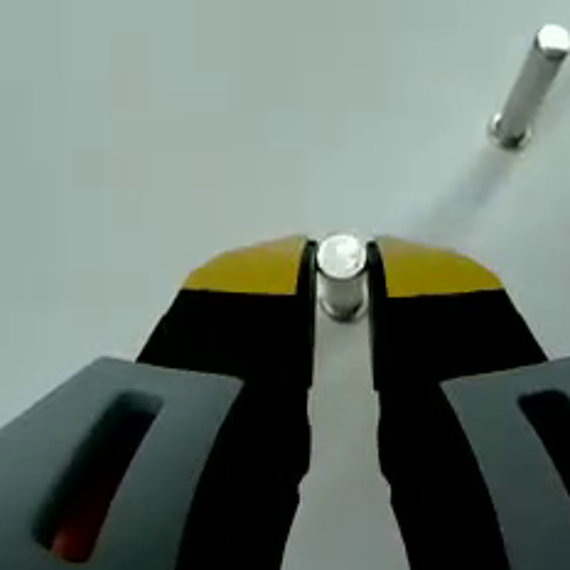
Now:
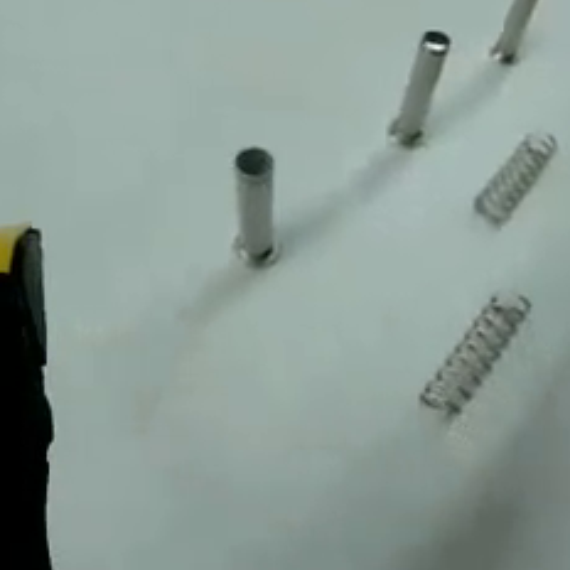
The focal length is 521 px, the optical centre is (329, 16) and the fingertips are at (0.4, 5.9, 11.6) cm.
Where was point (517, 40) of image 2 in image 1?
out of view
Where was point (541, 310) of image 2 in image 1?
out of view
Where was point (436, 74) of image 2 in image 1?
[549, 78]
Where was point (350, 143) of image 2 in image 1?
[443, 142]
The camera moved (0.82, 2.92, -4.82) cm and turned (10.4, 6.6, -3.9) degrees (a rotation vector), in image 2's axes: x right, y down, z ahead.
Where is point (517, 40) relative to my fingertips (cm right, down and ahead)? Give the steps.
Match in image 1: out of view, so can't triangulate
Depth ≈ 27.4 cm
Right of the camera ≈ 10.4 cm
Down from the camera ≈ 1.3 cm
From the fingertips = (right, down, depth) - fingertips = (10.4, 1.3, 27.4) - (0.4, 5.9, 11.6) = (10.0, -4.6, 15.8) cm
Between the fingers? no
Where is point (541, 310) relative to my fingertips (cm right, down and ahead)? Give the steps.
Match in image 1: out of view, so can't triangulate
Depth ≈ 16.6 cm
Right of the camera ≈ 8.2 cm
Down from the camera ≈ 11.4 cm
From the fingertips = (right, down, depth) - fingertips = (8.2, 11.4, 16.6) - (0.4, 5.9, 11.6) = (7.8, 5.5, 5.0) cm
Between the fingers? no
